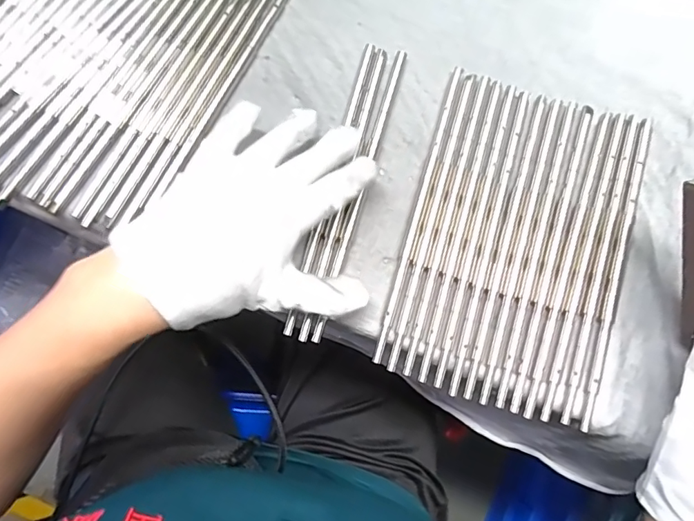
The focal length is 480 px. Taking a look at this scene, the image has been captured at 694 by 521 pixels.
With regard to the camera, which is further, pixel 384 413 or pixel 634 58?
pixel 384 413

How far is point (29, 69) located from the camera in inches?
13.80

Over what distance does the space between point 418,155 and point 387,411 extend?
24.2 cm

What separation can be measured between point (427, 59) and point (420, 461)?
1.142ft

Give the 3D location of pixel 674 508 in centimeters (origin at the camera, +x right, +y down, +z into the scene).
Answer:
(17.7, 13.4, 26.1)

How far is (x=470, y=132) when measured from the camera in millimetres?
334

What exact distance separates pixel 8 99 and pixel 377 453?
40.9 centimetres

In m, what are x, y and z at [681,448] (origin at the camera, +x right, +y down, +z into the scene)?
(0.176, 0.099, 0.255)

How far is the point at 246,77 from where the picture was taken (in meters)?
0.351

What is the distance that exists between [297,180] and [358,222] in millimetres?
56

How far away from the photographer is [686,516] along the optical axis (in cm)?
25.8

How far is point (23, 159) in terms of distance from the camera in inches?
13.39

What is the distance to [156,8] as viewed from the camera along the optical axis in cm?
35.9

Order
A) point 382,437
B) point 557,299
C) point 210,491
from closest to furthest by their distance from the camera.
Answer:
point 210,491
point 557,299
point 382,437

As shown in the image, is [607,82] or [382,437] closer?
[607,82]

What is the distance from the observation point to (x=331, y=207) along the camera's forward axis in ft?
0.952

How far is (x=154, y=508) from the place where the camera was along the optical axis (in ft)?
0.738

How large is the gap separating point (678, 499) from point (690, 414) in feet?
0.158

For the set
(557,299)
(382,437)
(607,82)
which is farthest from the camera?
(382,437)

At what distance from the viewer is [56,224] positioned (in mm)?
345

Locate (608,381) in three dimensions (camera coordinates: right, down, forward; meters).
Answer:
(0.163, 0.076, 0.301)

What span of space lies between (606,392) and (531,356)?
0.051 metres

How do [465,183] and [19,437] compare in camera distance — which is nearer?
[19,437]
